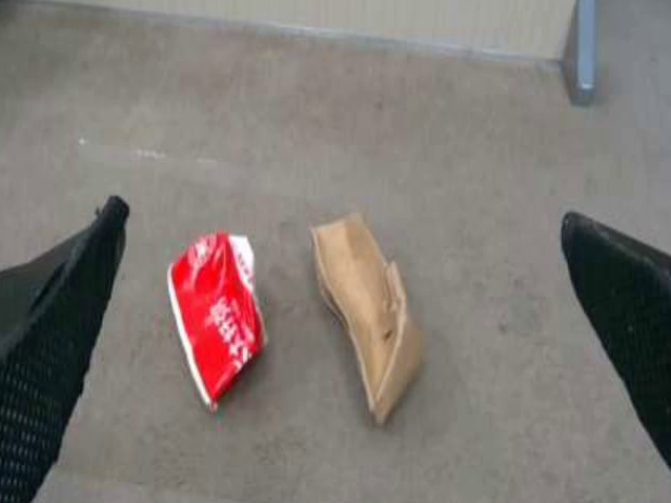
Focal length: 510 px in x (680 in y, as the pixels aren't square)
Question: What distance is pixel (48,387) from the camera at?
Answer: Roughly 8.6 cm.

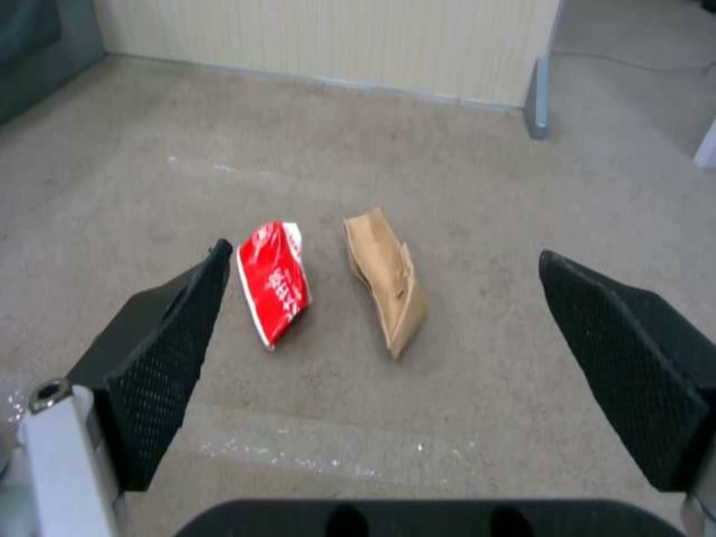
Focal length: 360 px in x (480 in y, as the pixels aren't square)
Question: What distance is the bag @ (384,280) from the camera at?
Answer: Roughly 52.2 cm.

